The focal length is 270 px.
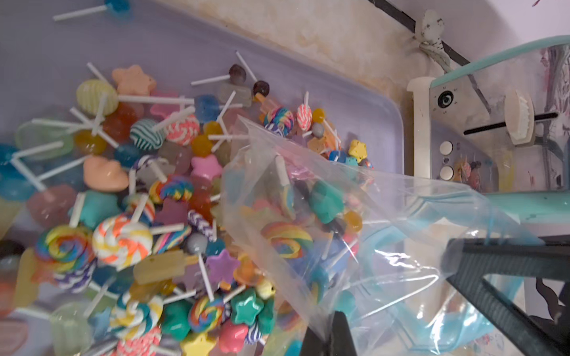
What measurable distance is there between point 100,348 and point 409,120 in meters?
0.369

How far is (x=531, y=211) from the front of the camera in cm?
22.2

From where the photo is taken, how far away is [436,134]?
0.961 feet

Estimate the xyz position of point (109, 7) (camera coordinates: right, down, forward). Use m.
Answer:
(-0.112, -0.104, 0.193)

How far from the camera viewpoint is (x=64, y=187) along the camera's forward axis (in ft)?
0.550

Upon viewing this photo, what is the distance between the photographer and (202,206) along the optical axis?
0.623ft

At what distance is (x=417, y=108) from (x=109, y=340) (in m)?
0.350

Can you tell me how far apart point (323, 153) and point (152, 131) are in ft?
0.485

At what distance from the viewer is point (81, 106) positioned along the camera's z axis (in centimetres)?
17.5

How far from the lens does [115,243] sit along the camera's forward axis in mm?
159

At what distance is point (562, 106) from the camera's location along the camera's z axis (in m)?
0.209

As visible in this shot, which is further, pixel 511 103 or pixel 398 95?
pixel 398 95

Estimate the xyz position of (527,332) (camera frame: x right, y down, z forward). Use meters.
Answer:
(0.098, 0.059, 0.094)

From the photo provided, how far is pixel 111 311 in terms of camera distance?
0.168m

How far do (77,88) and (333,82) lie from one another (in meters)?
0.209

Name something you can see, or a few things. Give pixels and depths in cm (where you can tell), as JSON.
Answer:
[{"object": "tray", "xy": [22, 56], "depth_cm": 17.2}, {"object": "bag", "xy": [373, 248]}]

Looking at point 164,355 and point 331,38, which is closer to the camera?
point 164,355

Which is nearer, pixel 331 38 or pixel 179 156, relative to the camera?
pixel 179 156
